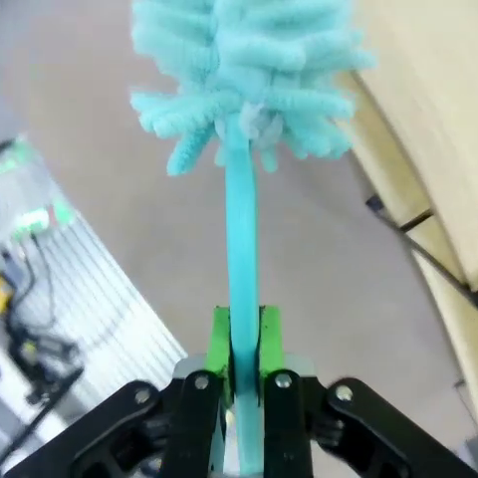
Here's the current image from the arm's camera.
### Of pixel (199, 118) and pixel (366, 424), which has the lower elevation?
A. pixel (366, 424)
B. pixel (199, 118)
B

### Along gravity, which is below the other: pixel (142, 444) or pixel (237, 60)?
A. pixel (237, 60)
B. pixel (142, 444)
A

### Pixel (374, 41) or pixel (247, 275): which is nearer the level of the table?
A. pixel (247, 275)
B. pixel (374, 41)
B

